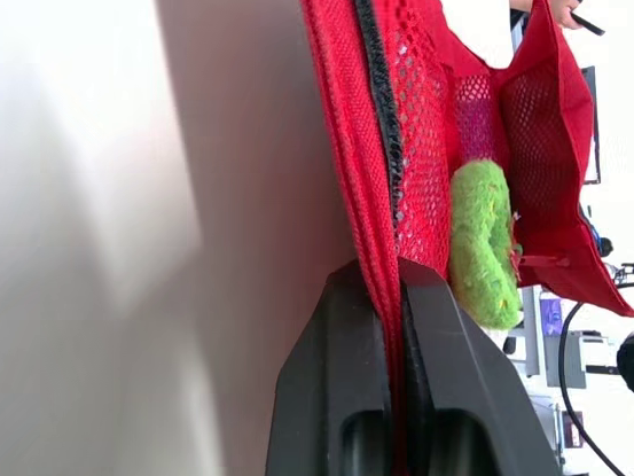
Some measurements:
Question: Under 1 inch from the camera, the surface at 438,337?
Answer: no

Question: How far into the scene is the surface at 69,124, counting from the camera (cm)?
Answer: Around 7.4 centimeters.

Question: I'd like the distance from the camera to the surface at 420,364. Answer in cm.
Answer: Around 6.2 centimeters.

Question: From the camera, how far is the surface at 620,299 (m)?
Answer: Maybe 0.225 meters.

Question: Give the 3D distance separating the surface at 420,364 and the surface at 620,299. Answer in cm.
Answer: About 21.8 centimeters, straight-line.

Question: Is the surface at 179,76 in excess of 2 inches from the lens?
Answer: yes

